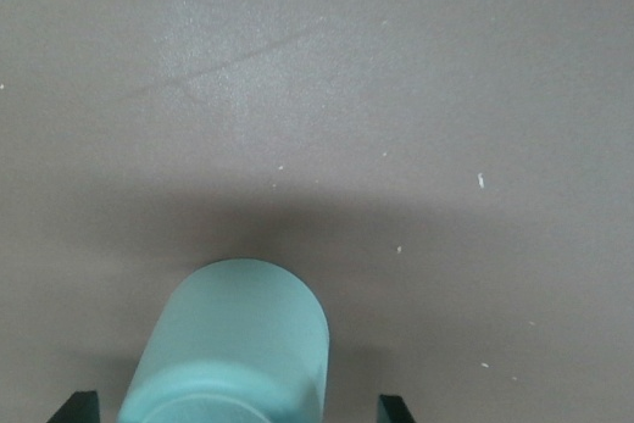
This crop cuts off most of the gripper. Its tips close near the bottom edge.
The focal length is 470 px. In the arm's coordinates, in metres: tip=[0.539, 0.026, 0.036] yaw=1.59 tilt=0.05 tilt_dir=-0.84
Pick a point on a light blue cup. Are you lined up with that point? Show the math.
Light blue cup: at (220, 418)
Spot straight below the gripper: (242, 406)
Gap right in the picture ~ -0.002 m
Gap up in the picture ~ 0.019 m (as if seen from straight overhead; perspective puts the point's pixel below the landing spot)
Picture right, in the arm's axes = (cos(yaw), sin(yaw)) = (cos(1.59), sin(1.59)) = (-0.019, 1.000)
Picture up, in the arm's axes = (-sin(yaw), cos(yaw)) = (-1.000, -0.019)
Move = gap right * picture right + gap up * picture up = -0.002 * (-0.019, 1.000) + 0.019 * (-1.000, -0.019) = (-0.019, -0.002) m
Goal = tip + move = (0.539, 0.026) + (-0.019, -0.002) = (0.520, 0.024) m
Distance to move = sqrt((-0.019)**2 + (-0.002)**2) = 0.019 m
Lined up (within 0.02 m)? 0.019 < 0.02, so yes
